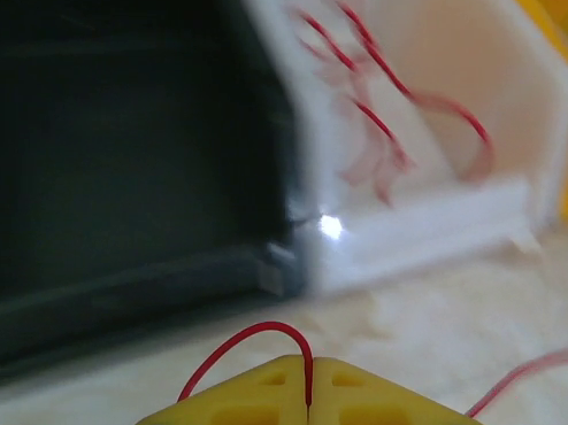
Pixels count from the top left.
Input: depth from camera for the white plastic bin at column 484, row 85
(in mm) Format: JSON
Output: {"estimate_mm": 209}
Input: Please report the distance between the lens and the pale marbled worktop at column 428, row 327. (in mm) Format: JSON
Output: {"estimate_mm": 196}
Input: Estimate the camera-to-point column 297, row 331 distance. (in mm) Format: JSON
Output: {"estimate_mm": 182}
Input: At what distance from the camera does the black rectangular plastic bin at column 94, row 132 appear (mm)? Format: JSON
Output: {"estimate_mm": 213}
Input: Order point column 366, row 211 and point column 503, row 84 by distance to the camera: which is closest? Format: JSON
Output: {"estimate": "point column 366, row 211"}
